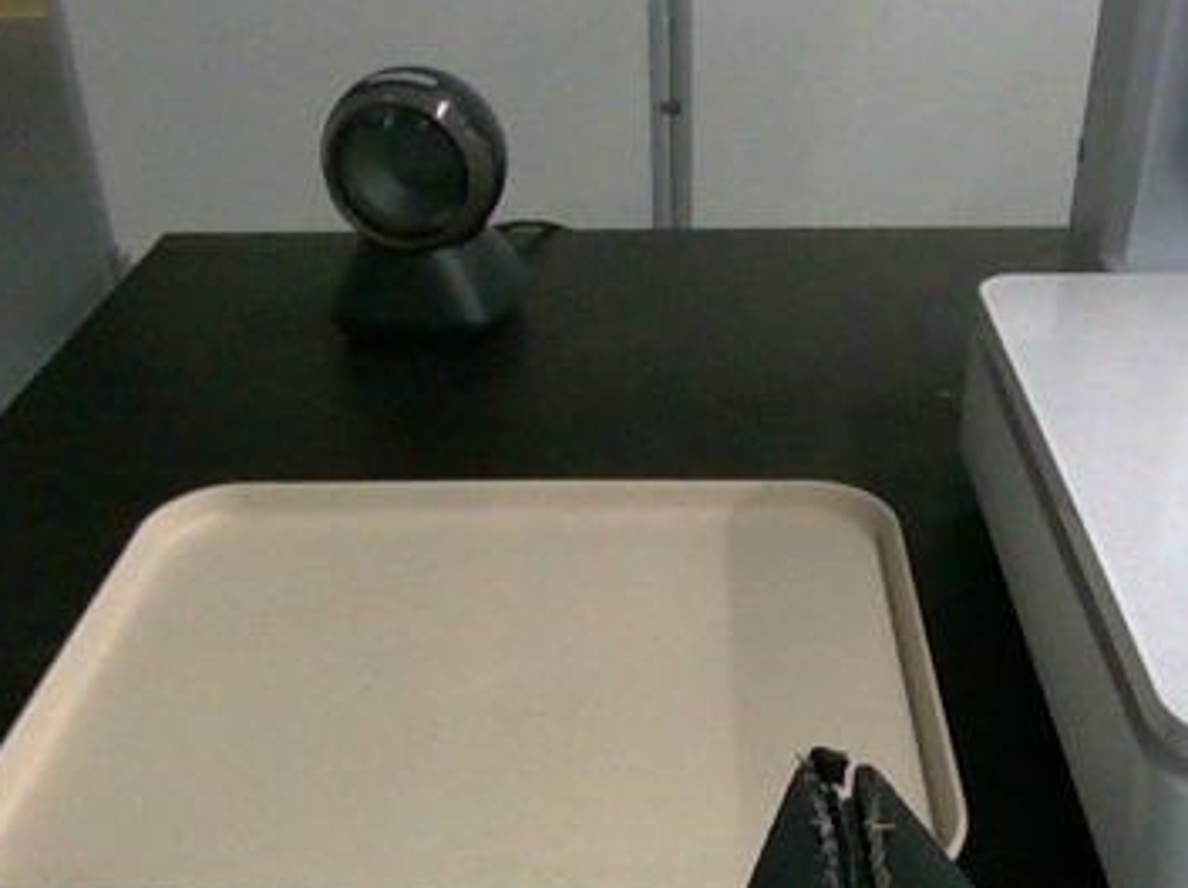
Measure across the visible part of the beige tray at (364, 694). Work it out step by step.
Real span ~ 30.2 cm
Edge pixels: (35, 694), (933, 694)
Span in the image = 933 - 35 = 898 px
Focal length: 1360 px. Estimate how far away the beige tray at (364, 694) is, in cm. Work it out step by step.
Distance from the camera = focal length * real span / span in the image = 1360 * 30.2 / 898 = 45.7 cm
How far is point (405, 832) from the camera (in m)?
0.414
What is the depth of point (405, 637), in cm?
49.4
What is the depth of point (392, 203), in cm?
68.4
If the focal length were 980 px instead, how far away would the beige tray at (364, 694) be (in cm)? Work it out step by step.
Distance from the camera = focal length * real span / span in the image = 980 * 30.2 / 898 = 33.0 cm
